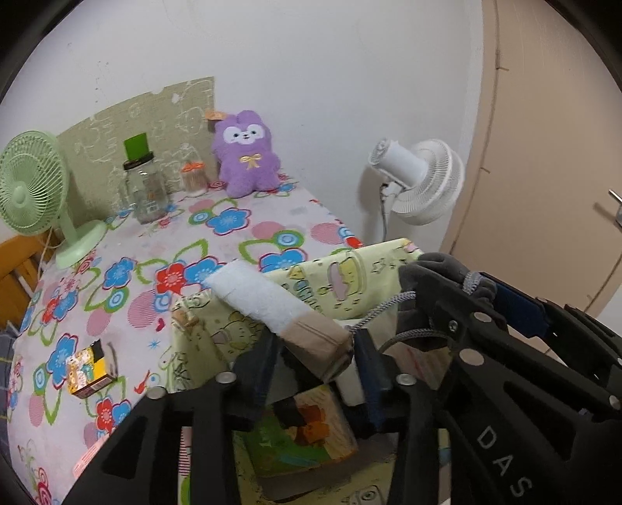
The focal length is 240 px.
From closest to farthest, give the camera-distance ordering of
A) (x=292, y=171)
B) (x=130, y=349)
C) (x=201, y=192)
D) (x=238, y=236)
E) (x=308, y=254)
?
1. (x=130, y=349)
2. (x=308, y=254)
3. (x=238, y=236)
4. (x=201, y=192)
5. (x=292, y=171)

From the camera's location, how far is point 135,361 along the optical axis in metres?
0.20

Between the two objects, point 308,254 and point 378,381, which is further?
point 308,254

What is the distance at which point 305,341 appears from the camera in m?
0.11

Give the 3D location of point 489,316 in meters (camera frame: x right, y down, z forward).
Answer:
(0.066, 0.017, 0.071)

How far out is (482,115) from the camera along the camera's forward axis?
67.5 cm

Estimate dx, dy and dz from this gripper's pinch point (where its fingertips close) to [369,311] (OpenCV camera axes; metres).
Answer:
(0.054, 0.004, 0.096)

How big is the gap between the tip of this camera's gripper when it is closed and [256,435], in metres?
0.09

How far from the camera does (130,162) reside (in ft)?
1.07

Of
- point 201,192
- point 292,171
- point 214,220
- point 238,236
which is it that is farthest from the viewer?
point 292,171

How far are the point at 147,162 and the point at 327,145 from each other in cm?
49.5

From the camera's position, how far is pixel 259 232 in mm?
375

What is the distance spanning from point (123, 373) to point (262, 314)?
0.22 meters

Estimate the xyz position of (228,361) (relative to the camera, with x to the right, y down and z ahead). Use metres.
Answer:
(-0.075, 0.078, 0.190)

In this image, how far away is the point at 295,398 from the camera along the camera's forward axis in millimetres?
148

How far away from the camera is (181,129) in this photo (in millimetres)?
438

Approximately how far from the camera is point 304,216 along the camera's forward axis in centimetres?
41.7

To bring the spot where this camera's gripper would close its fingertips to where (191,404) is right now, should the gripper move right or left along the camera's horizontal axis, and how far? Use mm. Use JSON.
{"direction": "left", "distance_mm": 41}

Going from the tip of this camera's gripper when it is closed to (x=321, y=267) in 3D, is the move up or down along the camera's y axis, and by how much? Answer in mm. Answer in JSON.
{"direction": "up", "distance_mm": 38}

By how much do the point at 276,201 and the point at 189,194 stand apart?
229 mm

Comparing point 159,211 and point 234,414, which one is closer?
point 234,414

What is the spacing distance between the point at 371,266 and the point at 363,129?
25.17 inches

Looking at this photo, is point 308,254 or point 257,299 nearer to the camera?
point 257,299

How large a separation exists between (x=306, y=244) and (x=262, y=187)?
215mm

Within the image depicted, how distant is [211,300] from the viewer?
0.487ft

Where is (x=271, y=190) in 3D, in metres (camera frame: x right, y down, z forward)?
(-0.093, -0.178, 0.499)

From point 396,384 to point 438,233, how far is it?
1.29 m
